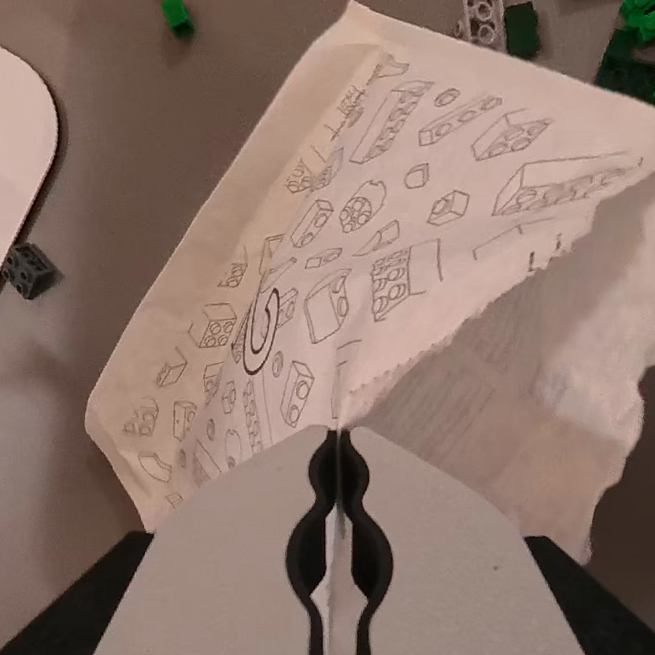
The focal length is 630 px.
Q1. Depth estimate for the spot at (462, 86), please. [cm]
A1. roughly 19.8 centimeters

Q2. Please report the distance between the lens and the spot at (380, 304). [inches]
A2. roughly 5.8 inches

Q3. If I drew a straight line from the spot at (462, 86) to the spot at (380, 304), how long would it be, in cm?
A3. roughly 8.2 centimeters

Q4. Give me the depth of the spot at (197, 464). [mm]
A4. roughly 220 millimeters

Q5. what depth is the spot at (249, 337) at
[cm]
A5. roughly 19.7 centimeters

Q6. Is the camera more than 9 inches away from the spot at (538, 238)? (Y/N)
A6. N

